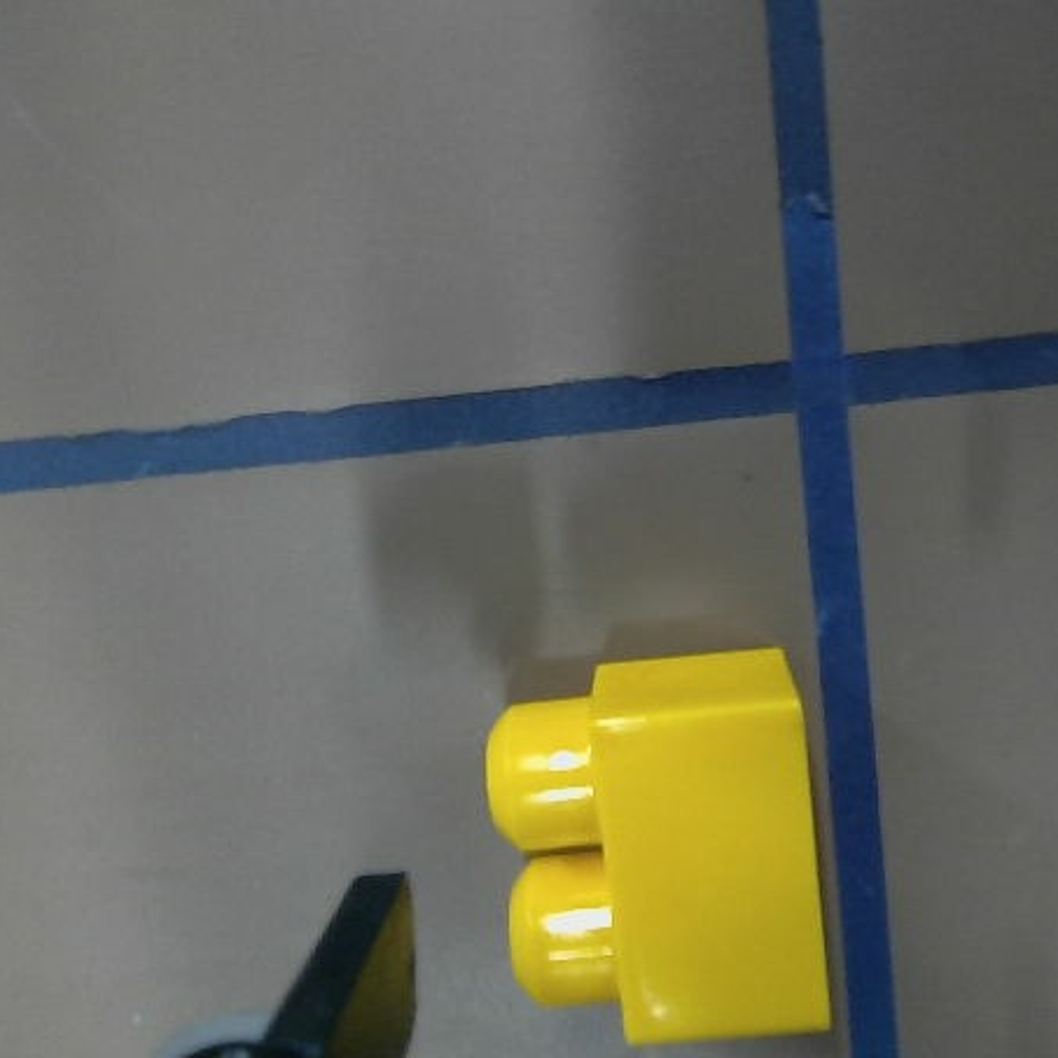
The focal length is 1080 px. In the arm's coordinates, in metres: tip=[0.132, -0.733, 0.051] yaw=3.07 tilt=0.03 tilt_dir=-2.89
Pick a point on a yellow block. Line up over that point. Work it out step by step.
Yellow block: at (673, 771)
Going straight down, the gripper lands at: (734, 811)
Offset right in the image ≈ -0.011 m
Offset up in the image ≈ 0.008 m
Image right, in the arm's axes = (cos(yaw), sin(yaw)) = (cos(3.07), sin(3.07)) = (-0.997, 0.072)
Image up, in the arm's axes = (-sin(yaw), cos(yaw)) = (-0.072, -0.997)
Move = offset right × image right + offset up × image up = -0.011 × (-0.997, 0.072) + 0.008 × (-0.072, -0.997) = (0.010, -0.009) m
Goal = tip + move = (0.132, -0.733) + (0.010, -0.009) = (0.142, -0.742) m
Length of the move = √(0.010² + (-0.009)²) = 0.013 m
Lined up already (within 0.02 m)? 0.013 < 0.02, so yes
